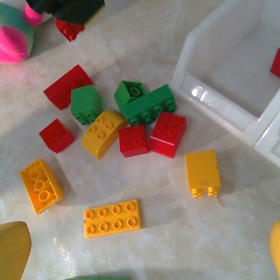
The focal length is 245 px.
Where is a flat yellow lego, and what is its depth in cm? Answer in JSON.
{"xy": [113, 217], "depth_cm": 27.0}
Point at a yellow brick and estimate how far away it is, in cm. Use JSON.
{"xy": [203, 172], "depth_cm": 24.7}
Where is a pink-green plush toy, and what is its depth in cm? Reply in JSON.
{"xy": [0, 28], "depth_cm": 35.6}
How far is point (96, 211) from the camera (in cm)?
27.7
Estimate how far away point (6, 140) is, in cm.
36.1
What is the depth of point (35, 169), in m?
0.305
